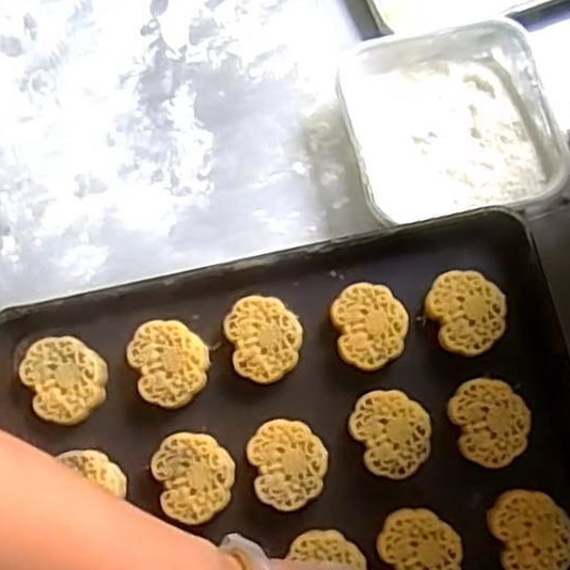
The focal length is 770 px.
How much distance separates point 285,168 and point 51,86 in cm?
21.6

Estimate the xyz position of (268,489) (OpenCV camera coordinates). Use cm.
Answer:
(-1.1, 14.0, 52.5)

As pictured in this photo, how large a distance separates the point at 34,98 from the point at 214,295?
0.851ft

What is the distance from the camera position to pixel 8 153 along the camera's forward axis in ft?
2.186

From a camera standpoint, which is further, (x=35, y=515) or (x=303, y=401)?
(x=303, y=401)

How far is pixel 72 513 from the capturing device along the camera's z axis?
368 millimetres

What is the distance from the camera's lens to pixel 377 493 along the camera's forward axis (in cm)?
54.0

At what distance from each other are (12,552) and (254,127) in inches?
16.16

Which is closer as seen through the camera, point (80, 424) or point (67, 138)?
point (80, 424)

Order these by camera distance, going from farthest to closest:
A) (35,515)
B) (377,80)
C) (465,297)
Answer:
(377,80)
(465,297)
(35,515)

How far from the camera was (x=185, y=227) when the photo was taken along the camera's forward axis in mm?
646

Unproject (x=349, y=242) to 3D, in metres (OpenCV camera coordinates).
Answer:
(0.047, -0.031, 0.559)

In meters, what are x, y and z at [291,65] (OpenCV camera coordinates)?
(0.006, -0.189, 0.665)

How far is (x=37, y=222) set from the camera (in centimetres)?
65.3

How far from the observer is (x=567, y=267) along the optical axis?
62.2cm

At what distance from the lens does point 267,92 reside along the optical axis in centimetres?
66.6

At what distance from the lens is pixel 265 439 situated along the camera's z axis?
531mm

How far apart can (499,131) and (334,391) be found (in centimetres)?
25.2

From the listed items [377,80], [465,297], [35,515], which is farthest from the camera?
[377,80]

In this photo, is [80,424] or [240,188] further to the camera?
[240,188]

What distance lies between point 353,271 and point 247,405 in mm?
126

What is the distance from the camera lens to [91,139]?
661 millimetres

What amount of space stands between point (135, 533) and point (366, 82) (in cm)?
39.8
